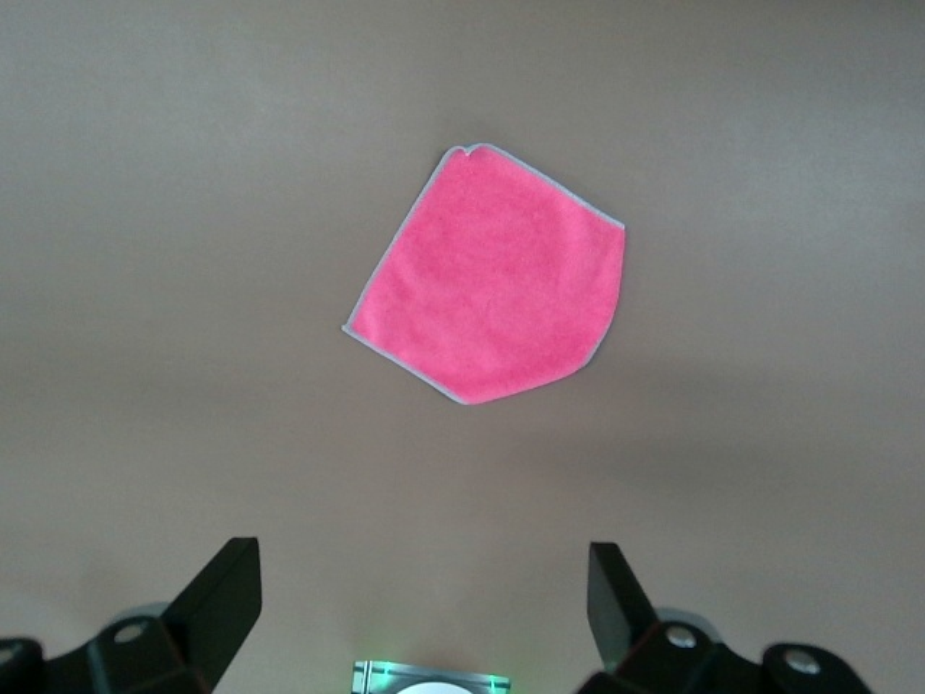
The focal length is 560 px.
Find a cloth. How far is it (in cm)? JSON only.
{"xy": [493, 289], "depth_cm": 57.6}
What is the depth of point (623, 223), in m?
0.560
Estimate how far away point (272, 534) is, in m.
0.646
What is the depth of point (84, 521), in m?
0.642
